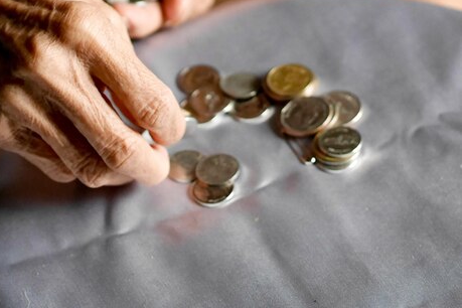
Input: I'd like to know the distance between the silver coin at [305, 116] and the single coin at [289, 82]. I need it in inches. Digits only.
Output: 1.0
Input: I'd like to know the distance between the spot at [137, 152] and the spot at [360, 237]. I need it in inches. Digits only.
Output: 3.9
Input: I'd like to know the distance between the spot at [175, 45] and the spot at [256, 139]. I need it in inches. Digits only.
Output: 3.2
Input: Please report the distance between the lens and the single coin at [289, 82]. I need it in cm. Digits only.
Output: 61.6
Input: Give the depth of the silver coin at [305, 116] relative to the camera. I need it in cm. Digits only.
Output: 59.6
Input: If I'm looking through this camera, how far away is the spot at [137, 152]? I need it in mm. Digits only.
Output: 547
